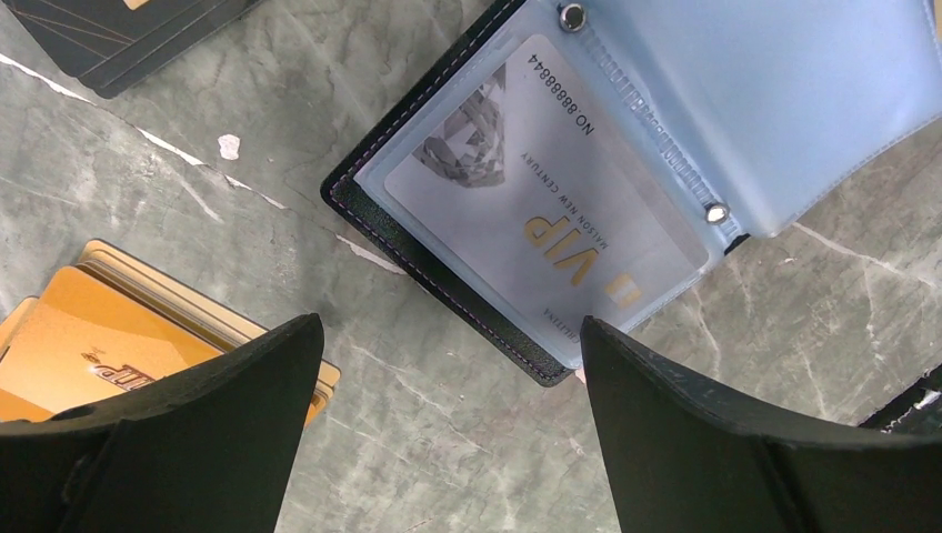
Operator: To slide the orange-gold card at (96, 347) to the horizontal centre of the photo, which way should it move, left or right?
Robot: right
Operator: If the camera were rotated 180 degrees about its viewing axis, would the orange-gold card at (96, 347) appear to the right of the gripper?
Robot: yes
